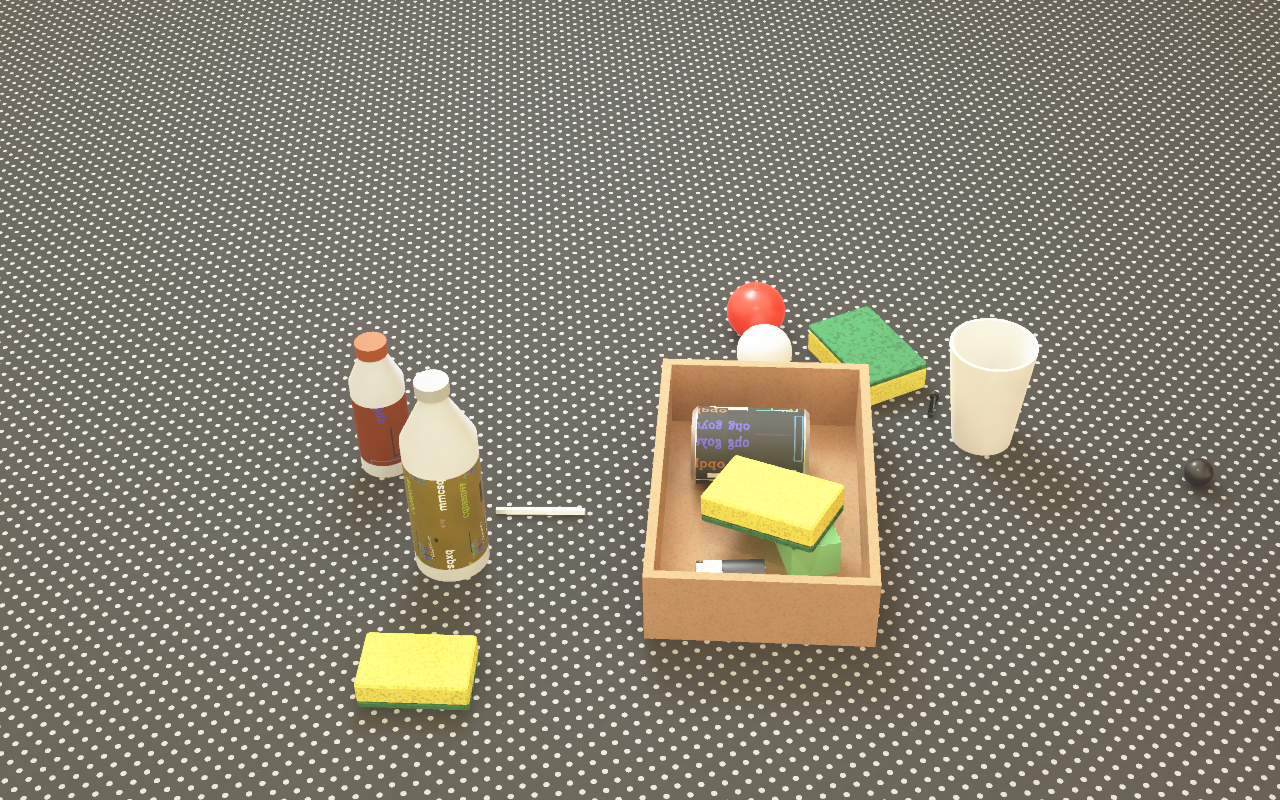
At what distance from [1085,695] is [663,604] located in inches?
14.20

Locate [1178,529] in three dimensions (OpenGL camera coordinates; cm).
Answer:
(49.8, -12.0, -155.5)

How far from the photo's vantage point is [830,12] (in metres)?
2.38

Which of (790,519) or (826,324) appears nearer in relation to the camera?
(790,519)

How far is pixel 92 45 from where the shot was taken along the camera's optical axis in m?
2.35

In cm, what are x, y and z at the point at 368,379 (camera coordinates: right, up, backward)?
(-25.3, 1.9, -156.4)

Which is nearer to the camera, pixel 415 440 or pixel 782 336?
pixel 415 440

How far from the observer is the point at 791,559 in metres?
1.49

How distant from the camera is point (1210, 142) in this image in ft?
6.84

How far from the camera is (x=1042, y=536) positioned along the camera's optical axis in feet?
5.09

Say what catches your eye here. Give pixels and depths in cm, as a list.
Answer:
- can [748, 439]: 156.1 cm
- sponge [870, 348]: 172.4 cm

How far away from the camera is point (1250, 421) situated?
5.486 feet

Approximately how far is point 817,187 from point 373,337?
26.75 inches

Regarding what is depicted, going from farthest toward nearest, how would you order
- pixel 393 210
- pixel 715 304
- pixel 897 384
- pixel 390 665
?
pixel 393 210
pixel 715 304
pixel 897 384
pixel 390 665

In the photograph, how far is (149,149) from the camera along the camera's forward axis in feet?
6.96

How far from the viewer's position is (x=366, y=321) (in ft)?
6.01

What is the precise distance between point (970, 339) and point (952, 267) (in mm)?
277

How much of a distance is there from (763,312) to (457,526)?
1.465ft
